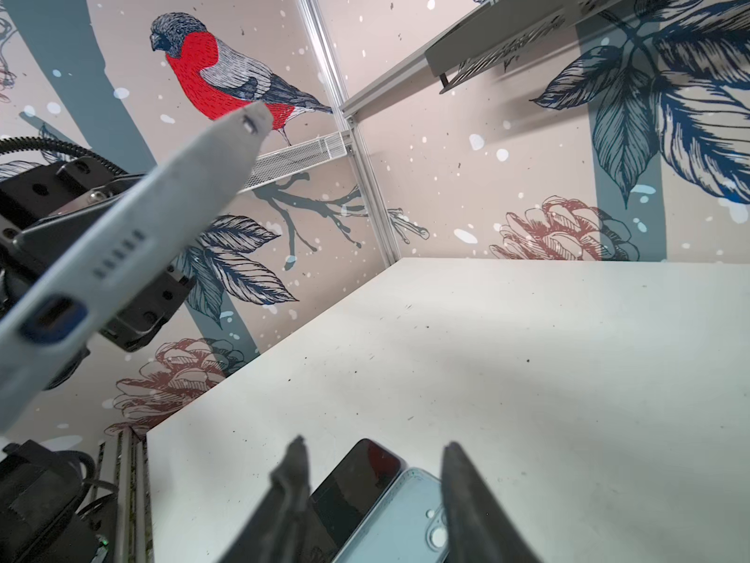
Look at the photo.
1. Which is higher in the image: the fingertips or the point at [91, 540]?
the fingertips
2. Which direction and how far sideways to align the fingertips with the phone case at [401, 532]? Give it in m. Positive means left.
-0.023
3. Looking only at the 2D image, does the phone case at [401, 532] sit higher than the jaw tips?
no
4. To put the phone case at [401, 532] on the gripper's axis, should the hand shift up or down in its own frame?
down
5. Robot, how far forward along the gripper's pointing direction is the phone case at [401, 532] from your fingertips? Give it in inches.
3.5
